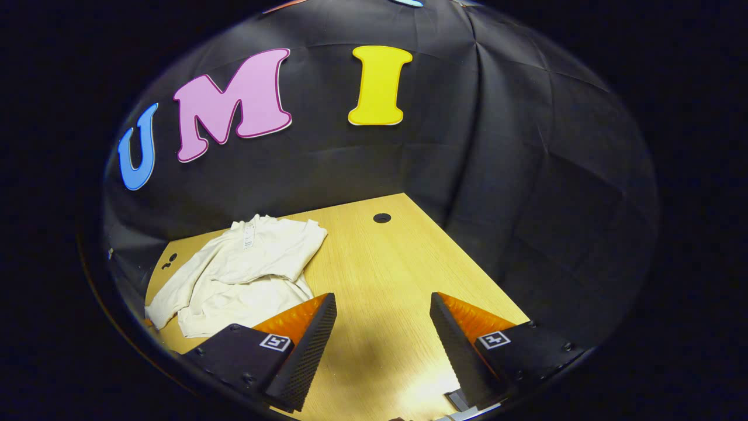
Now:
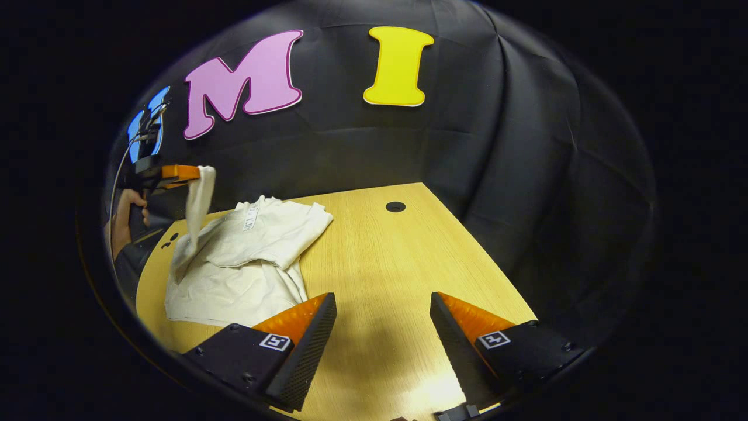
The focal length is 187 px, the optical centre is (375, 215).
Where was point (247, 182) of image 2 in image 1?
[240, 202]
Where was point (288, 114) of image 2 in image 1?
[280, 137]
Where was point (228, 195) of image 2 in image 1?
[223, 215]
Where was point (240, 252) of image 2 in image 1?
[246, 269]
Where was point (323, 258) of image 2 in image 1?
[324, 269]
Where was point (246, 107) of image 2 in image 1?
[239, 131]
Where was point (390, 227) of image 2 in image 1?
[379, 237]
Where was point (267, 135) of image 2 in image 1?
[259, 157]
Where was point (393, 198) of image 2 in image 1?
[379, 210]
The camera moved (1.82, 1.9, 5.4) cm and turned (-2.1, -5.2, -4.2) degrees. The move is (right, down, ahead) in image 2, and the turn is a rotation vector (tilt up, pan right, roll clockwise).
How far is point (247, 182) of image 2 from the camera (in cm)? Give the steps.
In image 1: (240, 202)
Lens distortion: too large to triangulate
Depth ≈ 49.5 cm
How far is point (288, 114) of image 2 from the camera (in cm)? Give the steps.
In image 1: (280, 137)
Lens distortion: too large to triangulate
Depth ≈ 37.1 cm
